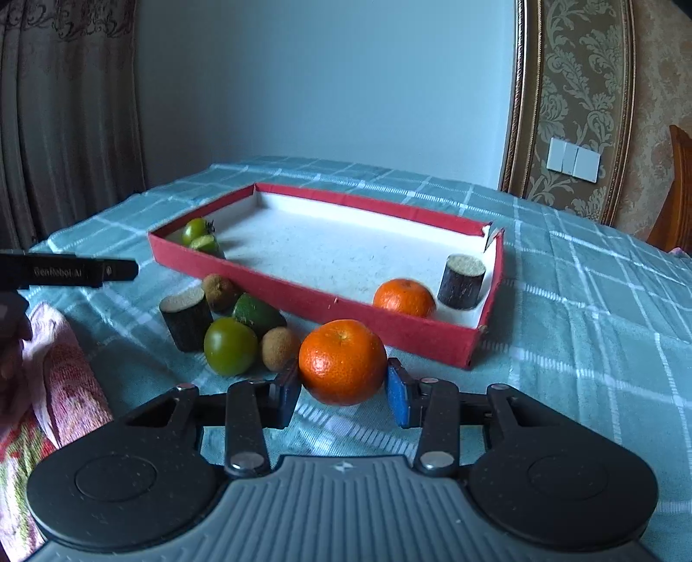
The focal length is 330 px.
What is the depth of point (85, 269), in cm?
15.2
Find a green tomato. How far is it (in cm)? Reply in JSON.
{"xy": [229, 346], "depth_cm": 17.5}
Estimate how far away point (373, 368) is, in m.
0.125
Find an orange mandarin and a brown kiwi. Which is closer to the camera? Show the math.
Orange mandarin: at (342, 361), depth ≈ 12.2 cm
Brown kiwi: at (280, 348), depth ≈ 18.4 cm
Comparison: 12.2 < 18.4
Answer: orange mandarin
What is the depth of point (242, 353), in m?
0.176
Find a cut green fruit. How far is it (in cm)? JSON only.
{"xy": [206, 244], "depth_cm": 26.6}
